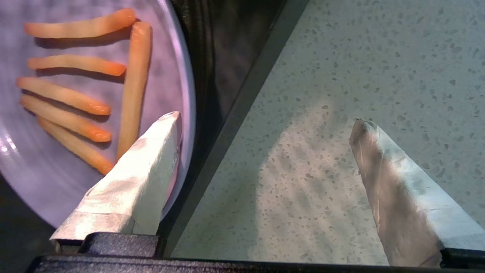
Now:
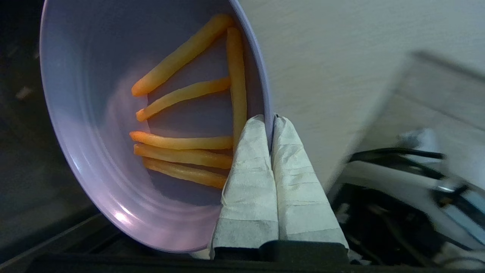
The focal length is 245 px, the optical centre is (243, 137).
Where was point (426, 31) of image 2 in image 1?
out of view
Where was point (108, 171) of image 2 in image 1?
out of view
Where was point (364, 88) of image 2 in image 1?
out of view
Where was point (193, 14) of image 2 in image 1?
out of view
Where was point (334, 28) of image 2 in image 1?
out of view
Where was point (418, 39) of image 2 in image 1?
out of view
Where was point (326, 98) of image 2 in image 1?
out of view
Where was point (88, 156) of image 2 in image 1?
out of view
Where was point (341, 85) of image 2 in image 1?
out of view
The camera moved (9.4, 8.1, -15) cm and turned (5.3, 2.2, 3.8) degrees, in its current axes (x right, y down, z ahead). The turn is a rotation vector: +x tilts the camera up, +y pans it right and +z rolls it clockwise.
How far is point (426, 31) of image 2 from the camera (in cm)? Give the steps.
Same point in image 1: out of view, so can't triangulate
Depth by eye ~ 23.2 cm
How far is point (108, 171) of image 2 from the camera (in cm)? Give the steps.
Same point in image 1: out of view, so can't triangulate
Depth by eye ~ 20.3 cm
